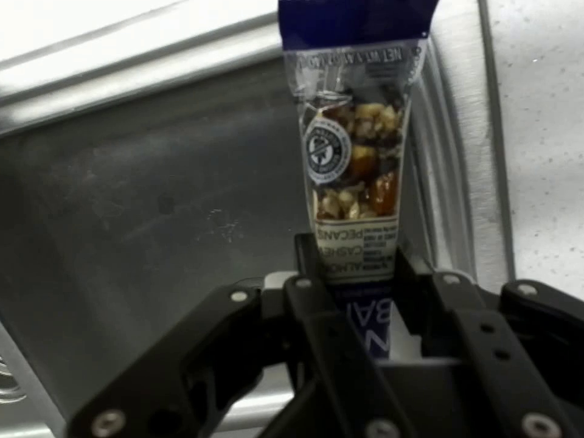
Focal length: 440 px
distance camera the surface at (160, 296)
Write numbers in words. fifty centimetres
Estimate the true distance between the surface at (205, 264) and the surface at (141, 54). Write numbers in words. twenty-six centimetres
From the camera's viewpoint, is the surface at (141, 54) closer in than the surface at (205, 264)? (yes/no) yes
